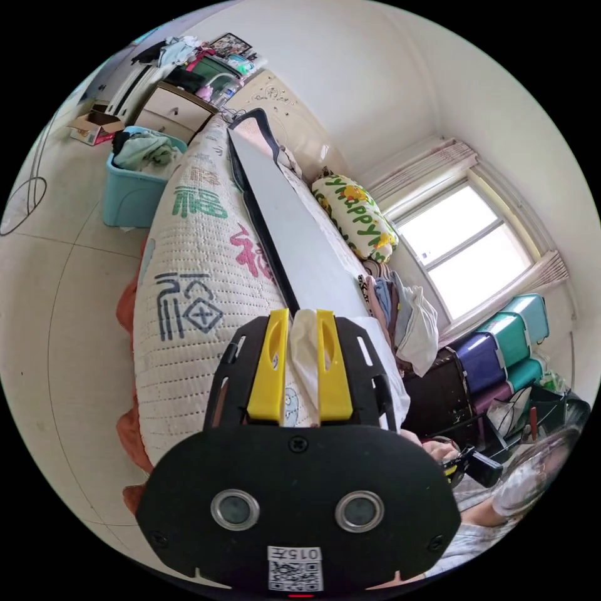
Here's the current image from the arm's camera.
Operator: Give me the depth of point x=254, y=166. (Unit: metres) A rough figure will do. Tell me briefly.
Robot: I'd estimate 0.5m.
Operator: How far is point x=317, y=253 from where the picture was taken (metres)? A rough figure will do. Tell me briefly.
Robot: It's 0.5m away.
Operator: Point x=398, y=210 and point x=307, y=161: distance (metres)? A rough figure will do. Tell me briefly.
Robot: Looks like 1.3m.
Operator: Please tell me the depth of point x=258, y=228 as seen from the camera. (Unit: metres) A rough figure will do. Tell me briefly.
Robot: It's about 0.3m away.
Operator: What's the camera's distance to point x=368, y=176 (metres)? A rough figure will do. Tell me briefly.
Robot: The camera is 2.1m from point x=368, y=176.
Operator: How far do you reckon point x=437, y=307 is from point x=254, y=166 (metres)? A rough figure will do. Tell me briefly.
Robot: Somewhere around 2.1m.
